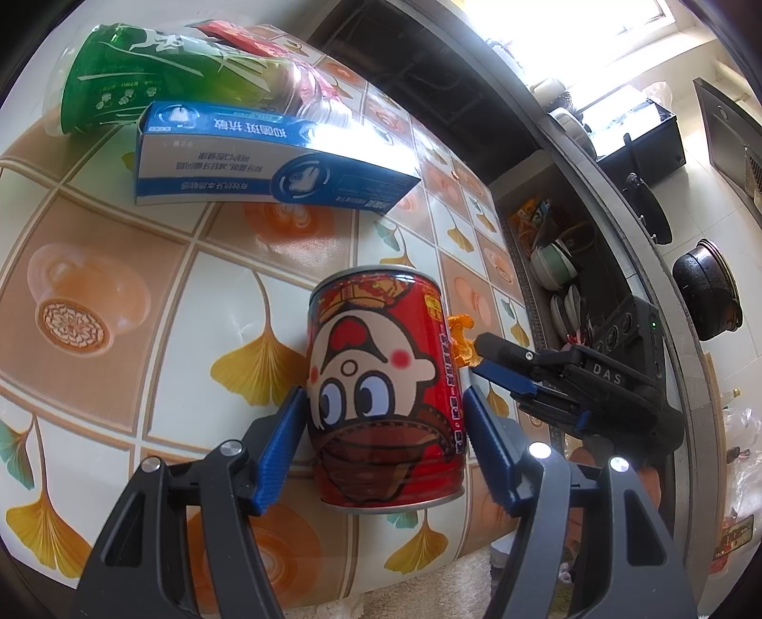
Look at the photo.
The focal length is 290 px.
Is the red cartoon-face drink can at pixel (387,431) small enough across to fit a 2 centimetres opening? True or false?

False.

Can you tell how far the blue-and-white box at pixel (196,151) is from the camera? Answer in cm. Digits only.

9.9

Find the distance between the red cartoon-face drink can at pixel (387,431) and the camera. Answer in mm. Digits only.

86

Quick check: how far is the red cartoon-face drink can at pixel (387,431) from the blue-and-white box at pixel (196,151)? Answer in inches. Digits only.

5.7

